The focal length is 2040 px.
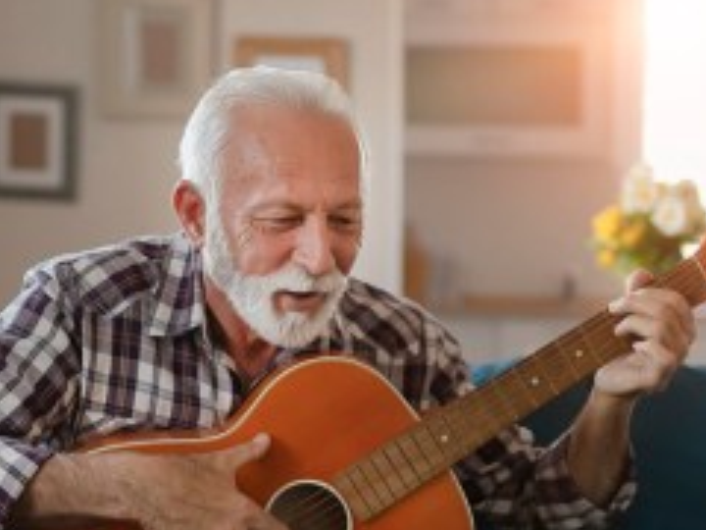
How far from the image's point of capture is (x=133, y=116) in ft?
18.5

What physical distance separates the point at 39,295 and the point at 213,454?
0.27 m

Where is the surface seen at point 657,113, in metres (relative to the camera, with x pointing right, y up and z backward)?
(1.15, 0.57, -7.90)

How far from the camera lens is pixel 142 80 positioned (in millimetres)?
5646

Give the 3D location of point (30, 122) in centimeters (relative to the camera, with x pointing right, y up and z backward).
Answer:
(-89, 39, -563)

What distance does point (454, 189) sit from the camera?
25.6 feet

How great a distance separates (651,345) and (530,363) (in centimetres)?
12

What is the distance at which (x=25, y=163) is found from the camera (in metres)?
5.64

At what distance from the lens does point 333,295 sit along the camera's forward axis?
202cm

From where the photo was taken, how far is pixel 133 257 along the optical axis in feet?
6.88

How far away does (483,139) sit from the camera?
7460 mm

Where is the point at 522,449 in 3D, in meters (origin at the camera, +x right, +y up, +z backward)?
(0.17, -0.19, -2.12)

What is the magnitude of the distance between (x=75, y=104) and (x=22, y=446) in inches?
152

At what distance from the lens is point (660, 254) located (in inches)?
172

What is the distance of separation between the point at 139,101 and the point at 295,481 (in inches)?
150

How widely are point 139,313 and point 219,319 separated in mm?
89

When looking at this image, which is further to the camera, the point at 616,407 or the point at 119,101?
the point at 119,101

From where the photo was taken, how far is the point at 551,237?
776cm

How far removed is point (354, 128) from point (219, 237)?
0.18 metres
